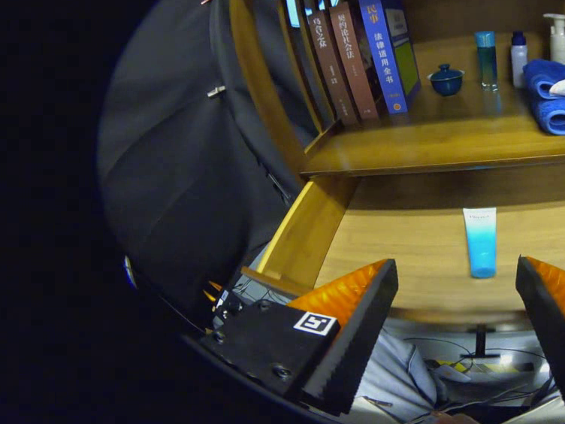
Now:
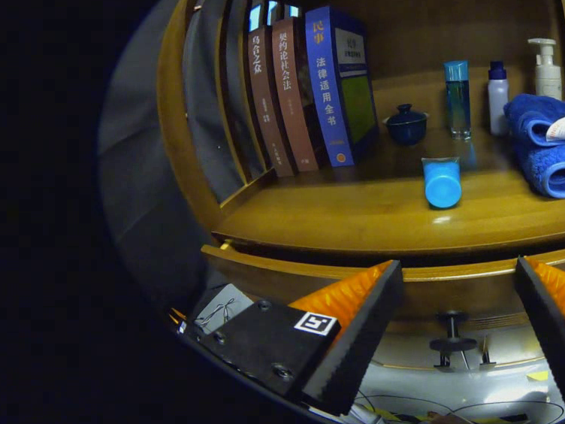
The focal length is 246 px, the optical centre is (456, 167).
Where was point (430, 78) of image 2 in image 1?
[463, 42]
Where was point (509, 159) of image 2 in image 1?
[526, 105]
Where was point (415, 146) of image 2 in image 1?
[453, 96]
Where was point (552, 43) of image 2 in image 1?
[564, 17]
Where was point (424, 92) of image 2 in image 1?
[459, 53]
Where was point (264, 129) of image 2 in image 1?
[331, 89]
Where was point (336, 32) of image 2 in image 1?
[386, 12]
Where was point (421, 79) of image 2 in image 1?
[455, 42]
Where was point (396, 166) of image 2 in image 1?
[439, 111]
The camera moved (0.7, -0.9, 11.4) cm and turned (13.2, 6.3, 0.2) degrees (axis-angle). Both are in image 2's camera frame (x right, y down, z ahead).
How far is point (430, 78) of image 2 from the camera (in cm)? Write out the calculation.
Same point in image 1: (463, 42)
Lens distortion: too large to triangulate
Depth ≈ 44.4 cm
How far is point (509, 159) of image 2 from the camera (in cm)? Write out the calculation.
Same point in image 1: (526, 105)
Lens distortion: too large to triangulate
Depth ≈ 30.1 cm
